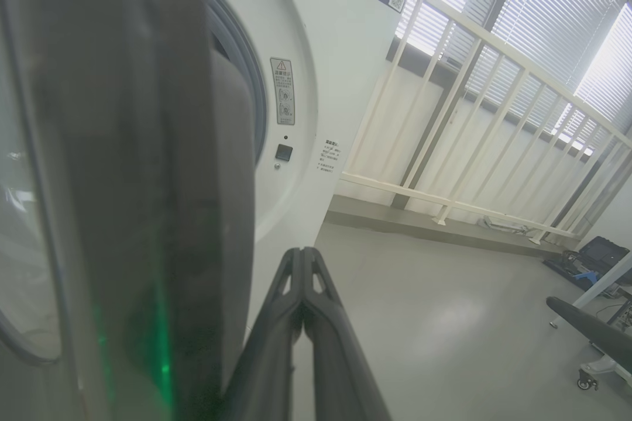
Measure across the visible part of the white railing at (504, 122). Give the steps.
Actual span ≈ 90.3 cm
Endpoints: (463, 210), (533, 62)
Span in the image = √((533 - 463)² + (210 - 62)²) = 164 px
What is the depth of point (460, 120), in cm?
164.1
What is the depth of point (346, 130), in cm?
42.6
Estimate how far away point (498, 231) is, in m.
2.166
